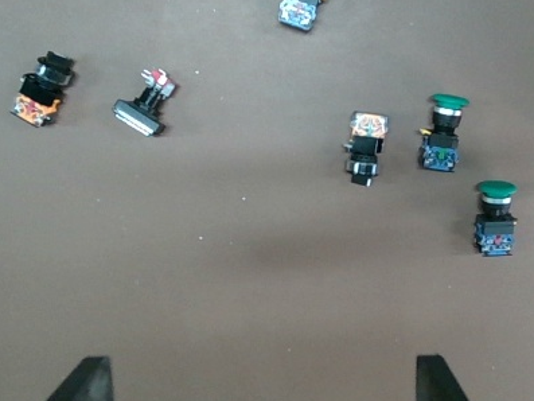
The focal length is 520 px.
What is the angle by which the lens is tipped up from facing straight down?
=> about 14 degrees
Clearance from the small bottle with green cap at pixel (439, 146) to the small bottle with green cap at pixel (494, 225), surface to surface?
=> about 0.038 m
